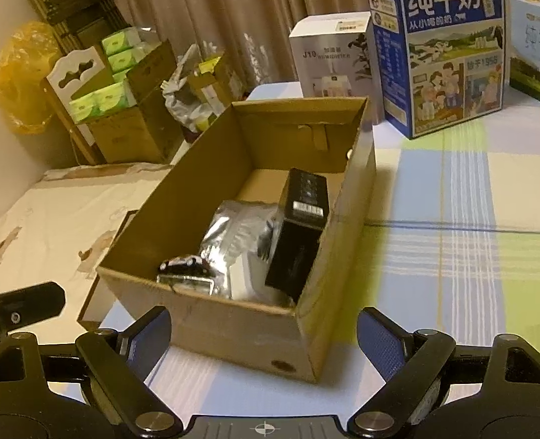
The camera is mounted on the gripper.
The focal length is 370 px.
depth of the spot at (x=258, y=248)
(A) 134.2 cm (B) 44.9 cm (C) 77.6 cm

(B) 44.9 cm

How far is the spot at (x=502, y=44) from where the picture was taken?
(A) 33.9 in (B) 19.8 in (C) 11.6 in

(B) 19.8 in

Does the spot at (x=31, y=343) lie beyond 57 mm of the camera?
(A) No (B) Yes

(B) Yes

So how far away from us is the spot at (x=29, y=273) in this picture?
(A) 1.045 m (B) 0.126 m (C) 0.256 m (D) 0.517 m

(A) 1.045 m

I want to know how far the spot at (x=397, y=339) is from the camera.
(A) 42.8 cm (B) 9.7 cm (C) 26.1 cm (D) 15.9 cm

(B) 9.7 cm

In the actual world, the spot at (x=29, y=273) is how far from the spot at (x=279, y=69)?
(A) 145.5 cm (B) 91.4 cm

(A) 145.5 cm

